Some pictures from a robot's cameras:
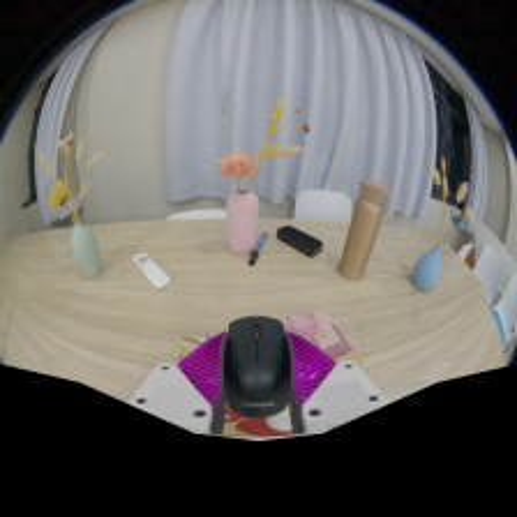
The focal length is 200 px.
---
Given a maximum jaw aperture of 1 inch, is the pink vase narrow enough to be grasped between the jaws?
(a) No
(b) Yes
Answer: a
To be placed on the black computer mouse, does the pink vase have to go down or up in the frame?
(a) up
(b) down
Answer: b
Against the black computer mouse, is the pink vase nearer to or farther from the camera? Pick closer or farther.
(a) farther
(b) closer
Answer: a
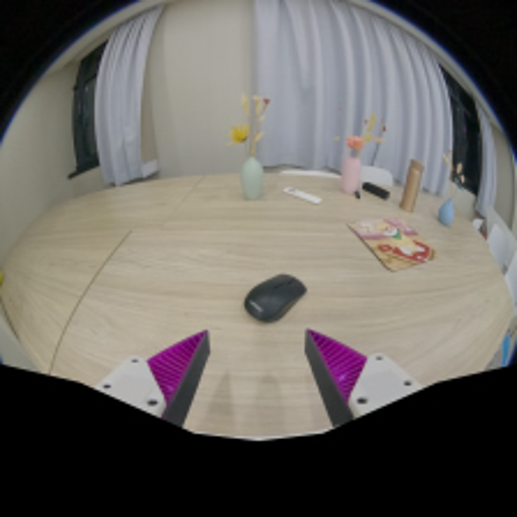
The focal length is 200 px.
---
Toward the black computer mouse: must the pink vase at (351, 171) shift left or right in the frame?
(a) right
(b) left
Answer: b
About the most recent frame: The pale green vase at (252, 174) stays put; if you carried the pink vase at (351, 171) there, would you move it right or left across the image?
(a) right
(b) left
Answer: b
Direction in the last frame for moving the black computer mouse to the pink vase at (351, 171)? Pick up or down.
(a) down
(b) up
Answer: b
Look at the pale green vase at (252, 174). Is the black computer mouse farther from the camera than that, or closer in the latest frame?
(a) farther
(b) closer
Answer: b
